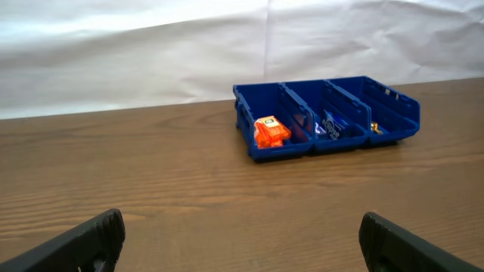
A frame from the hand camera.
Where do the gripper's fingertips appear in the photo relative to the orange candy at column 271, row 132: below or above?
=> below
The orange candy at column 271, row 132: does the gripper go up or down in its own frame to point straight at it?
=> down
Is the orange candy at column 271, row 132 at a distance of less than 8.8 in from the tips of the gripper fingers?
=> nope
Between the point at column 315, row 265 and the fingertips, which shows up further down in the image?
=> the point at column 315, row 265
